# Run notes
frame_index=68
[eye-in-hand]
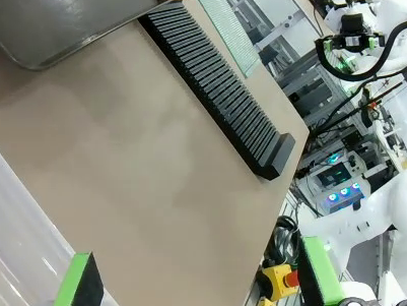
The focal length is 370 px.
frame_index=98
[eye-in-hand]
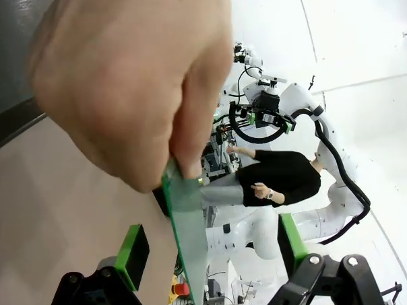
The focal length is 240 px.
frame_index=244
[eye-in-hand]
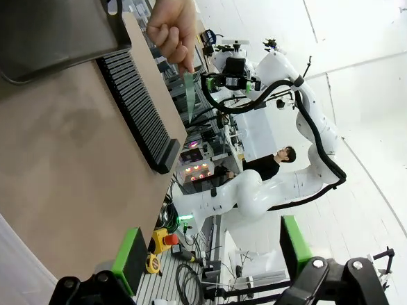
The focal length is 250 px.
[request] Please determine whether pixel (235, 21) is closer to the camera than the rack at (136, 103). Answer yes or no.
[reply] no
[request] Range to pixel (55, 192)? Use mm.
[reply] ~371 mm
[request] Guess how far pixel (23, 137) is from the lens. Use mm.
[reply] ~330 mm
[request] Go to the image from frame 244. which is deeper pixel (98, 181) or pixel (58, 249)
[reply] pixel (98, 181)
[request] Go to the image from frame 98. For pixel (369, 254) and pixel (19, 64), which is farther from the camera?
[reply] pixel (369, 254)
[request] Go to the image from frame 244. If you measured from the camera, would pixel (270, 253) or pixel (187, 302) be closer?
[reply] pixel (187, 302)
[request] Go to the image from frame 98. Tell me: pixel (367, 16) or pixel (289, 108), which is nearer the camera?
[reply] pixel (289, 108)
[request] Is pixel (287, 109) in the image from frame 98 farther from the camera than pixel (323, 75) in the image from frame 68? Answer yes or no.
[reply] no
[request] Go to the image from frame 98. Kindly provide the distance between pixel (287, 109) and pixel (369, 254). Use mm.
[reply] ~2907 mm
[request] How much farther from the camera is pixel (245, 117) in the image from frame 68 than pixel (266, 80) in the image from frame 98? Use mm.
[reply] 150 mm
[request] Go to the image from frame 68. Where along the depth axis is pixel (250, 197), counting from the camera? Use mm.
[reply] ~718 mm
